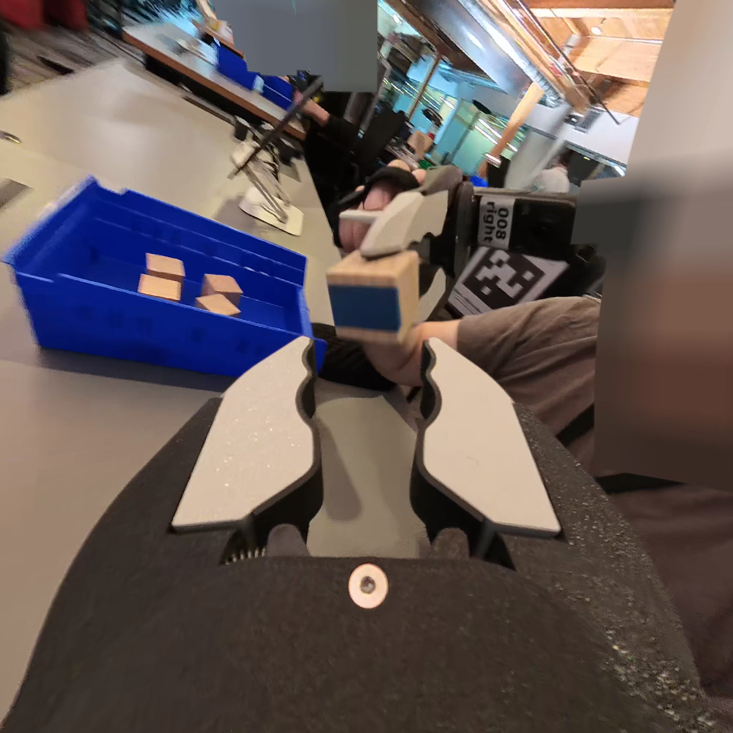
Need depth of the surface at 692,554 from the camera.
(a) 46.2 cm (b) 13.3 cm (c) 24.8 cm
(c) 24.8 cm
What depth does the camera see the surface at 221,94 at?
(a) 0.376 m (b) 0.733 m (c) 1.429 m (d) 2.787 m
(c) 1.429 m
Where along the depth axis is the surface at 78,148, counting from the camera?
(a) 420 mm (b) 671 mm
(b) 671 mm
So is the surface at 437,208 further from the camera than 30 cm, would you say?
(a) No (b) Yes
(a) No
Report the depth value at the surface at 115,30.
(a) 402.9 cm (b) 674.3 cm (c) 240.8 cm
(a) 402.9 cm
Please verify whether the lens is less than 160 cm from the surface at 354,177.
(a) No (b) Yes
(a) No
